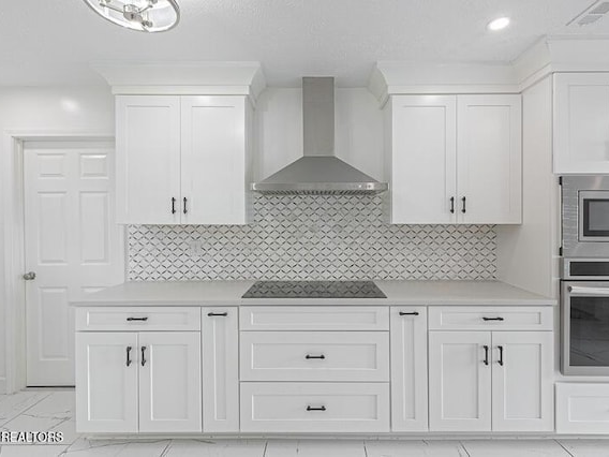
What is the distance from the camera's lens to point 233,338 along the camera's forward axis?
2.30 metres

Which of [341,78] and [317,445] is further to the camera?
[341,78]

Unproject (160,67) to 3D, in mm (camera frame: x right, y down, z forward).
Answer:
(-947, -1061, 2559)

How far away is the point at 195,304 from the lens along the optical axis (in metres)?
2.30

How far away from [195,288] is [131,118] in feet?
4.03

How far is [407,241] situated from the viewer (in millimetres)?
2961

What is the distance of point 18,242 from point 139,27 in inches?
95.3

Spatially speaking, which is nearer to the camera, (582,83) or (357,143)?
(582,83)

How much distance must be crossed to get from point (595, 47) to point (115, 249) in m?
3.51

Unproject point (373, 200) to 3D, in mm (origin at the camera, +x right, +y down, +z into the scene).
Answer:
(537, -219, 2976)

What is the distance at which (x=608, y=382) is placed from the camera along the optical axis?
87.4 inches

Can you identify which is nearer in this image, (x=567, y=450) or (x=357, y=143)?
(x=567, y=450)

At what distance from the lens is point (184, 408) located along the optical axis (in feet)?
7.57

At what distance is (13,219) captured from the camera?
10.1ft

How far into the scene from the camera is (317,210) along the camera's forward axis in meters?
2.98

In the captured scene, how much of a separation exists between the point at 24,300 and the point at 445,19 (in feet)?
11.8

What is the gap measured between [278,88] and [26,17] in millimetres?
1567

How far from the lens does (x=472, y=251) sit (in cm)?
294

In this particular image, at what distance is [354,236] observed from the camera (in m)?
2.97

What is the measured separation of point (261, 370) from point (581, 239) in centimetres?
202

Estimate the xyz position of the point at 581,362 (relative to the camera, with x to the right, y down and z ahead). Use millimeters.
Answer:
(1619, 780, 2222)
